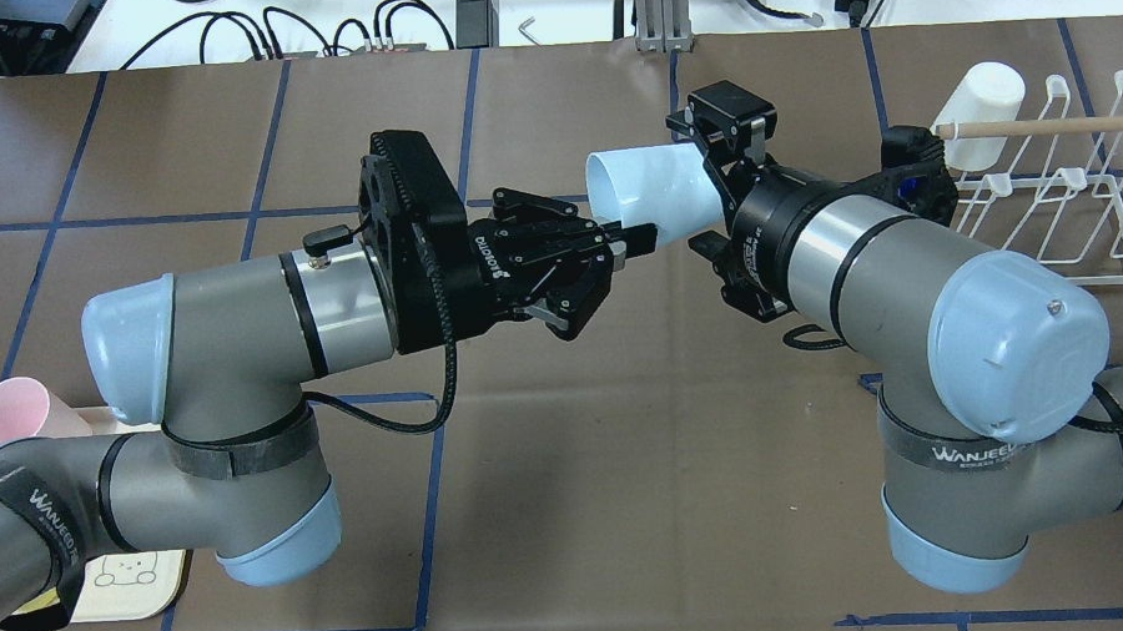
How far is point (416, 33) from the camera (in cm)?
121.4
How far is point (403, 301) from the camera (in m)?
0.501
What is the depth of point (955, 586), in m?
0.471
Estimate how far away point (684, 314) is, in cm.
91.7
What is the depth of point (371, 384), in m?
0.905
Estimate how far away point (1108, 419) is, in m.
0.443
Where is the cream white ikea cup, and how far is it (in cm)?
(990, 91), 81.7 cm
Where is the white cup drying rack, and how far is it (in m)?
(1118, 216), 0.923 m
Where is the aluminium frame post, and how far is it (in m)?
(664, 26), 1.036 m
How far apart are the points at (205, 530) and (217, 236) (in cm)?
59.6
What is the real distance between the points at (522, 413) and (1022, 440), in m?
0.576
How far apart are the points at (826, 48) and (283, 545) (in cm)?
85.7
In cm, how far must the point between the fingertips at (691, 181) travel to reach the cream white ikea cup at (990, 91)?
37.2
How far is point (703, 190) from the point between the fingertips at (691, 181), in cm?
2.1
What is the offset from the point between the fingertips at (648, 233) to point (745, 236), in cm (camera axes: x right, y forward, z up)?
5.7, -9.4, -1.9
